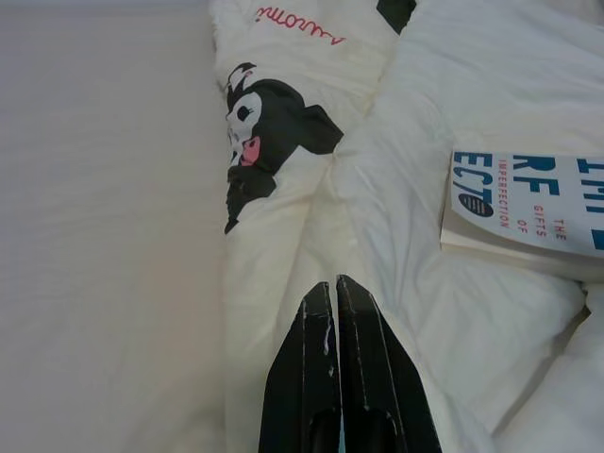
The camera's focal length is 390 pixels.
1. Is the separation between the point at 281,91 and the camera under 80 centimetres? True or false?
true
2. Along the viewing direction, how far away is the point at 240,337? Round it.
28 centimetres
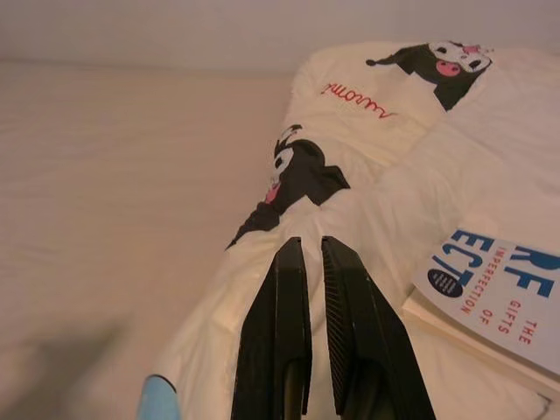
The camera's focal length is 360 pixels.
3. Is the separation between the point at 381,259 and the camera under 76 centimetres? True or false?
true
4. Along the viewing direction, how far away is the point at 556,260? Round it.
34 centimetres
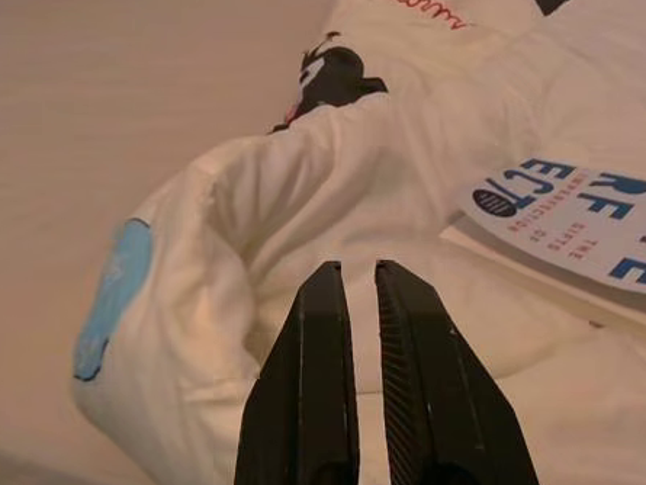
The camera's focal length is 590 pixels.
5. Is the separation between the point at 311,160 and the camera under 90 centimetres? True or false?
true
6. Along the viewing direction, how far away is the point at 533,356? Round it.
36 centimetres
